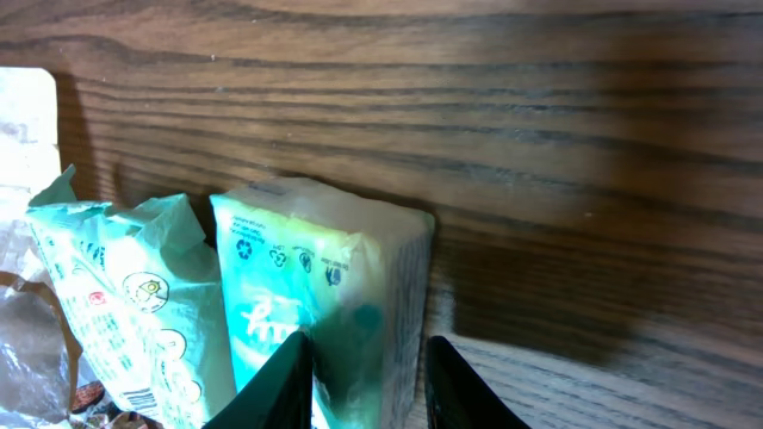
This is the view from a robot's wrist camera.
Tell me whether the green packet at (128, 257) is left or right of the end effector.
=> Left.
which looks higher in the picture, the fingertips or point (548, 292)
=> Point (548, 292).
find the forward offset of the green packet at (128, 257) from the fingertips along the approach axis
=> 1.9 centimeters.
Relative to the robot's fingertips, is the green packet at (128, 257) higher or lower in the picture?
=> Higher.
